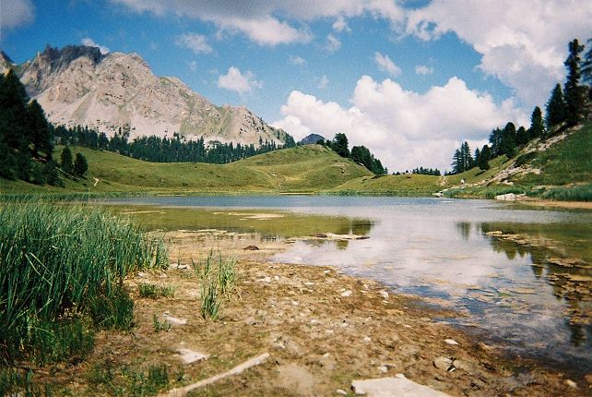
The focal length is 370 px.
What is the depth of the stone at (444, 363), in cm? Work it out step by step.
Endpoints: (433, 363), (453, 364)
True size ≈ 34.9 cm
Size in pixels = √((453 − 433)² + (364 − 363)²) = 20 px
Depth = focal length × true size / size in pixels = 370 × 34.9 / 20 = 645.6 cm
